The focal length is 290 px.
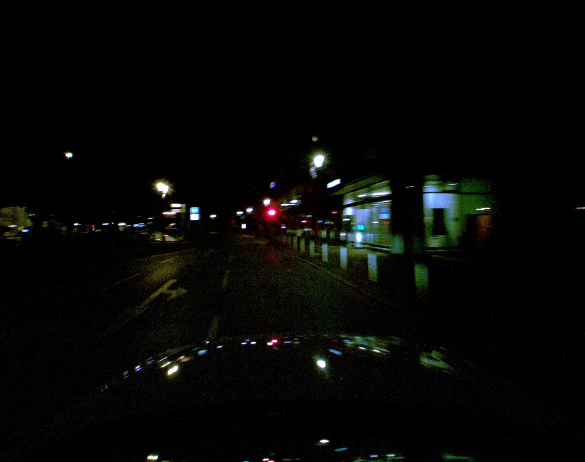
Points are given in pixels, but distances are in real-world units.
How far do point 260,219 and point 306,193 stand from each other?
49.9 m

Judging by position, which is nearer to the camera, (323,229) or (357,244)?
(357,244)

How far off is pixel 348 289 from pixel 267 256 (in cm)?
832

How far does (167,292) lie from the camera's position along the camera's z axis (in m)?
7.20

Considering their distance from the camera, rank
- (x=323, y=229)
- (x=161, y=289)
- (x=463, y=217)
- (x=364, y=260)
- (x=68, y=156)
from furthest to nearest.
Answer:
1. (x=323, y=229)
2. (x=68, y=156)
3. (x=463, y=217)
4. (x=364, y=260)
5. (x=161, y=289)

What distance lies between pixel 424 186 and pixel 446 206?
1.97 m

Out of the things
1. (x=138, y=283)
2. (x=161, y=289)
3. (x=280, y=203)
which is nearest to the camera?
(x=161, y=289)

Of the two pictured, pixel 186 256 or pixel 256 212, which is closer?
pixel 186 256

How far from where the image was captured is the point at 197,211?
111ft

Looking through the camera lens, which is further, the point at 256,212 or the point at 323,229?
the point at 256,212

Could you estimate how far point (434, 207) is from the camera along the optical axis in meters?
14.4

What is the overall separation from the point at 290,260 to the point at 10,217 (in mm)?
55832

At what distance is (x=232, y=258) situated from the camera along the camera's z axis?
13.9 meters

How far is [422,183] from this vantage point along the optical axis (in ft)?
41.5

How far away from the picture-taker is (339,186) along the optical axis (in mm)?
15840

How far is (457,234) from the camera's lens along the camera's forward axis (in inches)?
516

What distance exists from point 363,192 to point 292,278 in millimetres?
11689

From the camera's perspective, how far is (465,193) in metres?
13.0

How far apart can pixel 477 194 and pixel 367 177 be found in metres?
5.27

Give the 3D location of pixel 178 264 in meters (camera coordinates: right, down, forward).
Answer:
(-4.88, 1.40, 12.67)

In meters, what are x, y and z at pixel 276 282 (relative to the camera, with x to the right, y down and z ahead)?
(-0.42, 1.35, 7.78)

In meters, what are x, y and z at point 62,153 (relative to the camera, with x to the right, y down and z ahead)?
(-11.02, -3.67, 14.15)

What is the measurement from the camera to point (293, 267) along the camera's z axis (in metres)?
10.4
